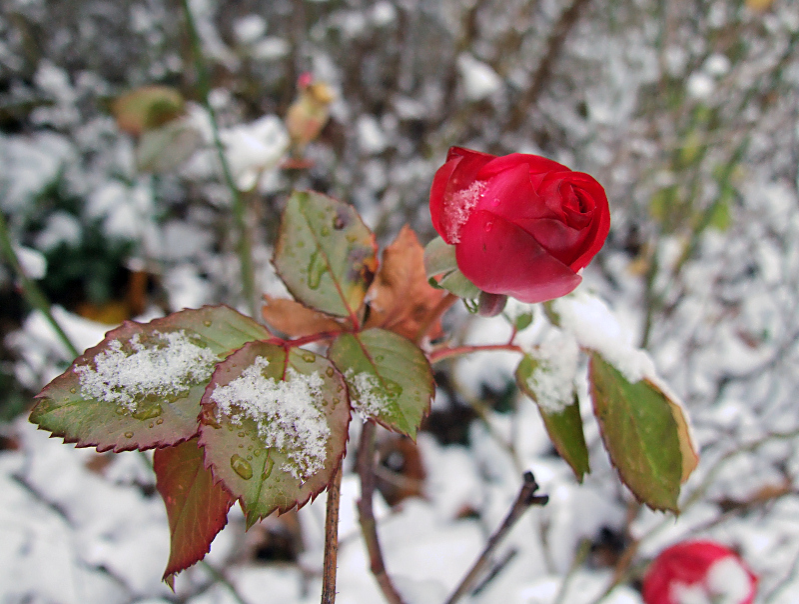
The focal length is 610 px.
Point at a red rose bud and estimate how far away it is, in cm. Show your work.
Location: (518, 221)
Edges: (432, 187), (596, 251)
Apparent span = √((596 − 432)² + (251 − 187)²) = 176 px
True span ≈ 3.5 cm
Distance from the camera = focal length × true span ÷ apparent span = 610 × 3.5 ÷ 176 = 12.1 cm
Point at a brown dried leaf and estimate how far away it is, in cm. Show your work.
Location: (404, 290)
Edges: (402, 227), (407, 338)
Apparent span = √((407 − 402)² + (338 − 227)²) = 111 px
True span ≈ 3.0 cm
Distance from the camera = focal length × true span ÷ apparent span = 610 × 3.0 ÷ 111 = 16.5 cm
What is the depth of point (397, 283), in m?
0.167
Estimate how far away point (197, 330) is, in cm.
12.8
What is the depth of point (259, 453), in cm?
11.2
